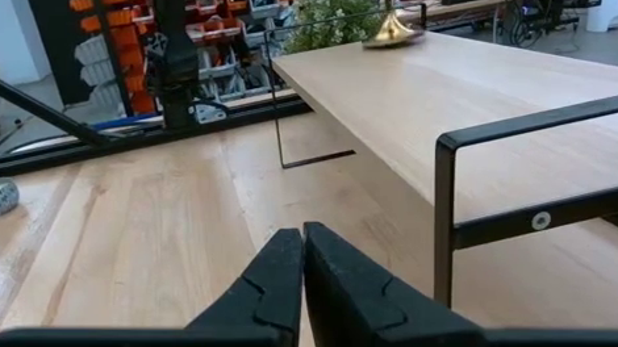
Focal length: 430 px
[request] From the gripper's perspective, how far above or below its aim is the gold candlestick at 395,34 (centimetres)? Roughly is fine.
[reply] up 3
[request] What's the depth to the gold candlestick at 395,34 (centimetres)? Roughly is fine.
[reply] 47
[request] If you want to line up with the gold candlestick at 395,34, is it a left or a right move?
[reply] right
